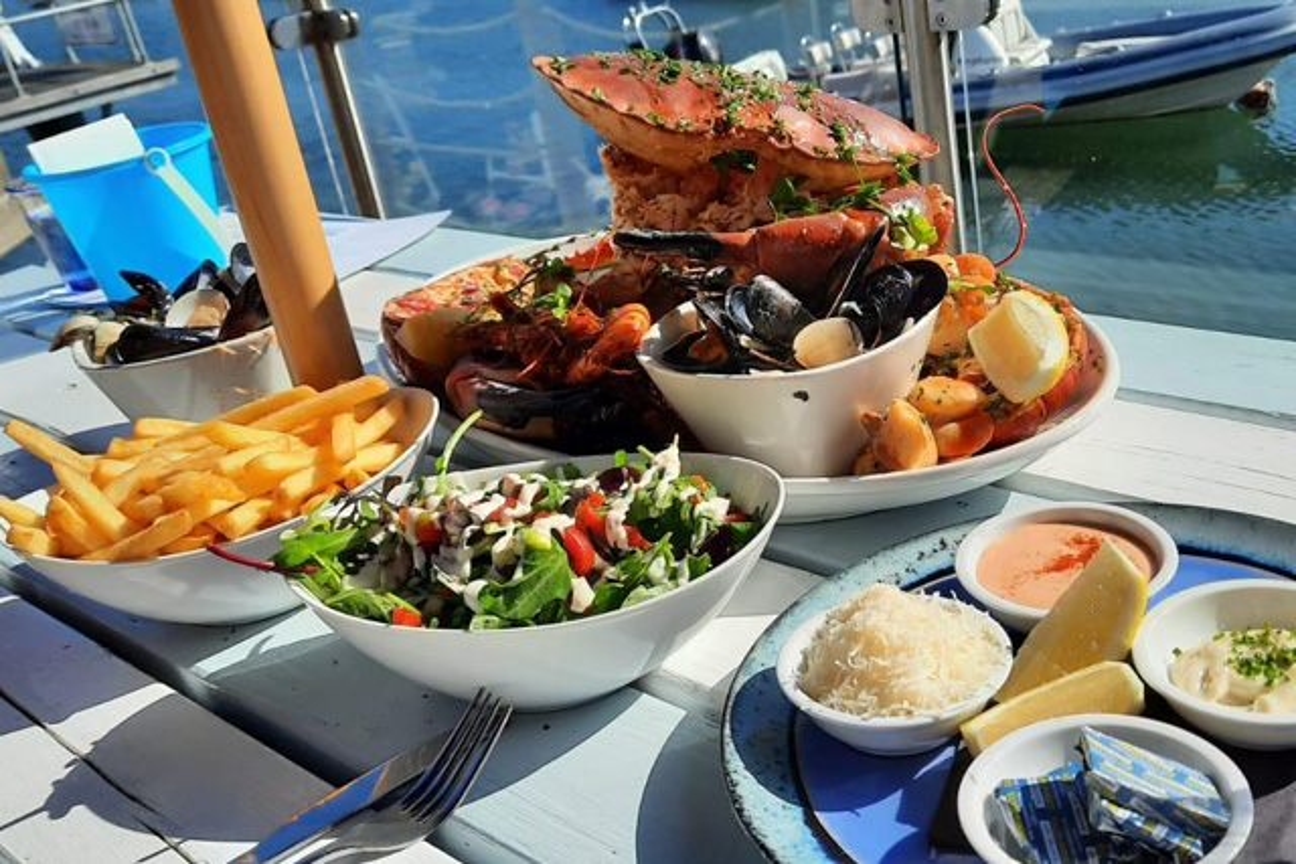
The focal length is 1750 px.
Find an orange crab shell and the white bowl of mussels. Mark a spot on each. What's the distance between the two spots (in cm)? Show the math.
Orange crab shell: pixel (730, 118), depth ~ 90.4 cm
White bowl of mussels: pixel (792, 367), depth ~ 78.1 cm
Difference across the image ~ 13.5 cm
Depth difference = 90.4 - 78.1 = 12.3 cm
Total distance = sqrt(difference across the image**2 + depth difference**2) = sqrt(13.5**2 + 12.3**2) = 18.3 cm
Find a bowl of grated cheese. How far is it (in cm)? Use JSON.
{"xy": [894, 668], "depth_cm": 61.7}
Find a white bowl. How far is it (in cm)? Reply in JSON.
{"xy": [582, 640], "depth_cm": 65.7}
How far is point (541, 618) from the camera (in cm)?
66.4
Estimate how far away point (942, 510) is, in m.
0.791
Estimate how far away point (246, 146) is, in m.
0.835
